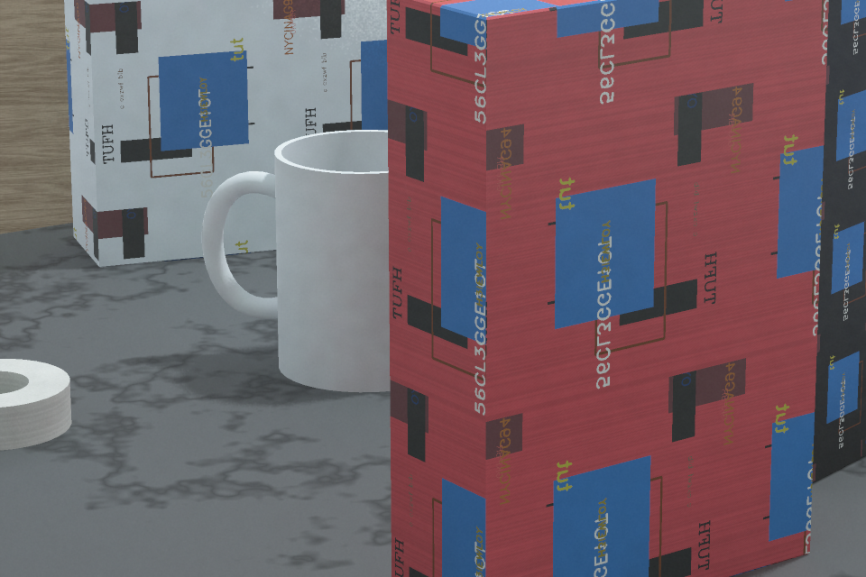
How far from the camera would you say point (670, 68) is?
3.457 feet

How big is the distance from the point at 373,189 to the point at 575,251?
277 mm

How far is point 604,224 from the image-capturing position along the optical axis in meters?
1.052

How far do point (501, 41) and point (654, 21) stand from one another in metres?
0.066

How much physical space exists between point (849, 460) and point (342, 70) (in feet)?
1.344

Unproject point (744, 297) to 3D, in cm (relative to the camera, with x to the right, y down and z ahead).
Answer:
(11.3, 0.3, 110.1)

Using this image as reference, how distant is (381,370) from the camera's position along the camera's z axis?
4.385ft

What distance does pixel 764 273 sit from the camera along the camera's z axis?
1104mm

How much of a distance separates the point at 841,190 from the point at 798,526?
5.60 inches

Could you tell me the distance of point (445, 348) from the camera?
1.054 meters

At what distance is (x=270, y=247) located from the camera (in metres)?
1.554

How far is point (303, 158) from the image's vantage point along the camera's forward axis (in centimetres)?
137.4

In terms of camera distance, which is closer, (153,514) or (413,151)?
(413,151)

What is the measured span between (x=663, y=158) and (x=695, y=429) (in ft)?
0.348

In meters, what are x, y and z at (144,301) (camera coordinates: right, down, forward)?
(-0.140, 0.006, 1.472)

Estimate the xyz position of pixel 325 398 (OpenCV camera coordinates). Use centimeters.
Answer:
(-4.7, 4.9, 133.1)

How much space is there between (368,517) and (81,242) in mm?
418

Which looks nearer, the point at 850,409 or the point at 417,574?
the point at 417,574

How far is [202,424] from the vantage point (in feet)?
4.262

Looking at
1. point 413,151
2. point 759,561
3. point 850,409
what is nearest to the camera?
point 413,151

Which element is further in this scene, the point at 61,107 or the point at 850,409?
the point at 61,107

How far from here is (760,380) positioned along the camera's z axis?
1.115 meters

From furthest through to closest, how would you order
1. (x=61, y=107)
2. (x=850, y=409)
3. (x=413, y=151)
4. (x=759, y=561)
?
1. (x=61, y=107)
2. (x=850, y=409)
3. (x=759, y=561)
4. (x=413, y=151)
